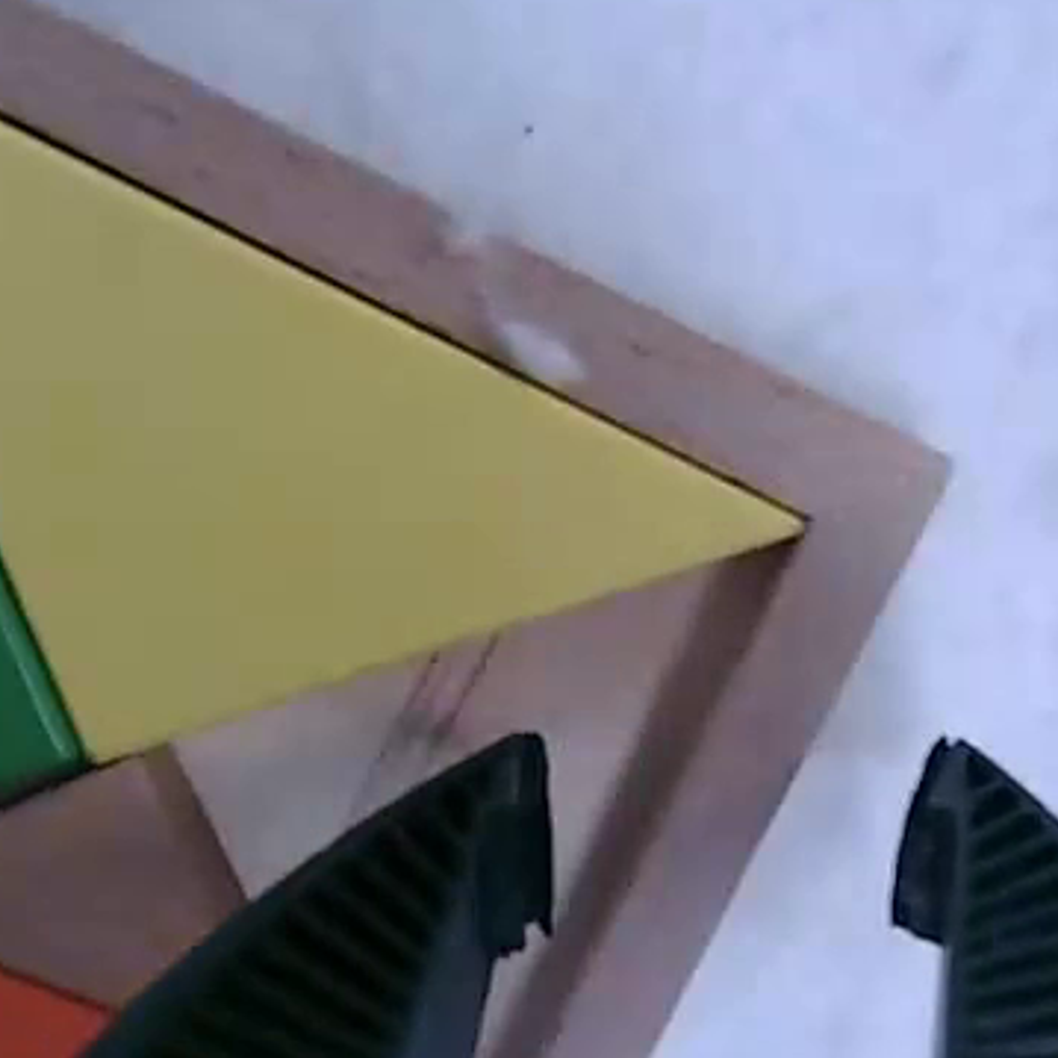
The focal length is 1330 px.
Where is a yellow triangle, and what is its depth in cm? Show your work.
Position in the image: (251, 490)
Edges: (74, 712), (293, 268)
Apparent size = sqrt((293 - 74)^2 + (712 - 268)^2) = 495 px
True size ≈ 4.6 cm
Distance = focal length * true size / apparent size = 1330 * 4.6 / 495 = 12.4 cm
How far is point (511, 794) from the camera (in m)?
0.117
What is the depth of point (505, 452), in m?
0.120
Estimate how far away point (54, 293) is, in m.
0.118
